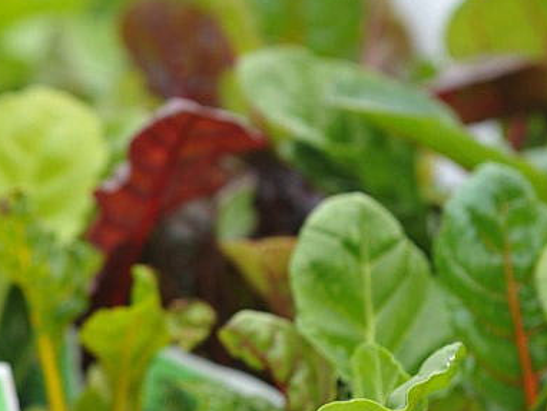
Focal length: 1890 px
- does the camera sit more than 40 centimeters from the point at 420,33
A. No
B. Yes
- B
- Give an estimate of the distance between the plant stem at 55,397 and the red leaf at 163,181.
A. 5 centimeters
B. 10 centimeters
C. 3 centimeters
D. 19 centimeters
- B
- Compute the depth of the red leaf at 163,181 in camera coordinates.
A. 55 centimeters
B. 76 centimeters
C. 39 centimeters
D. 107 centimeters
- B
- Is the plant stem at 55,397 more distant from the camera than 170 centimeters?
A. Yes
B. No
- B
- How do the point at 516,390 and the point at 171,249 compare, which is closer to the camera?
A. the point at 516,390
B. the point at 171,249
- A
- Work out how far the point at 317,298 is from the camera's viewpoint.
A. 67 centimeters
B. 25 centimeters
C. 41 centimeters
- A
